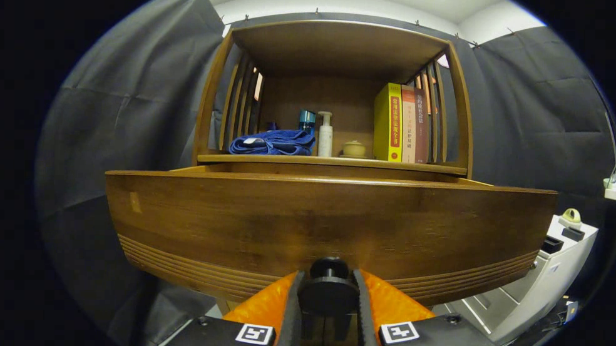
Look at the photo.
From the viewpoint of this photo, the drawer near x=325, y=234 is 131 mm away.
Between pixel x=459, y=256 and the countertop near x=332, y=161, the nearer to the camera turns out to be pixel x=459, y=256.
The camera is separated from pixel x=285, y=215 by 133 mm.
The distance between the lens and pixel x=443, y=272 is 124 mm.
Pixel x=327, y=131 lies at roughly 710 mm from the camera.
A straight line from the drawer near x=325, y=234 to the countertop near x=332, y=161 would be 252 mm long.
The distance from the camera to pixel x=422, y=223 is 123 mm.
